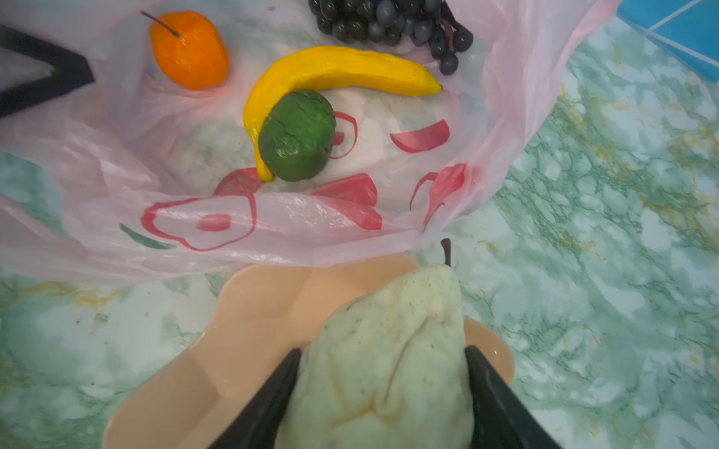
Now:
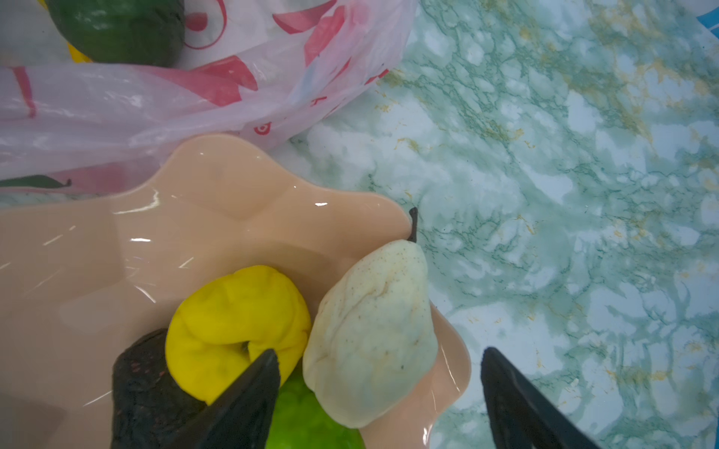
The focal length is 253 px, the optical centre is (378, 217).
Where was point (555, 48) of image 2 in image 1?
[631, 168]
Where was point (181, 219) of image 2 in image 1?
[316, 300]
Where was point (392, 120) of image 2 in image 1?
[475, 224]
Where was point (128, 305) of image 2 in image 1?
[266, 356]
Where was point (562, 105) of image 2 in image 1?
[636, 221]
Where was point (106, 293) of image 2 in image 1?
[257, 346]
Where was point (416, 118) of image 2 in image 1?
[496, 223]
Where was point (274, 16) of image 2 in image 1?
[391, 135]
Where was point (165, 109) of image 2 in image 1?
[327, 226]
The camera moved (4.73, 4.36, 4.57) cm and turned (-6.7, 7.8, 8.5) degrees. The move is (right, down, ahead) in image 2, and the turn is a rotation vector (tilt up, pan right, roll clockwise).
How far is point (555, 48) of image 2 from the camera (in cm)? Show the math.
Match in image 1: (631, 168)
Lens distortion: small, but non-square pixels can throw off triangulation
Estimated depth: about 27.3 cm
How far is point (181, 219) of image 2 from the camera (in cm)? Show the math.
Match in image 1: (316, 300)
Lens distortion: small
With the camera's turn undone = (316, 300) rotated by (6.7, -7.8, -8.5) degrees = (292, 282)
Parallax in x = 292 - 181 = 111 px
Pixels from centre = 292 - 378 = -86 px
Depth = (focal length * move right - pixels from centre * move ahead) / parallax = (253 * 4.73 - (-86) * 4.57) / 111 = (1196.69 - (-393.02)) / 111 = 1589.71 / 111 = 14.3 cm
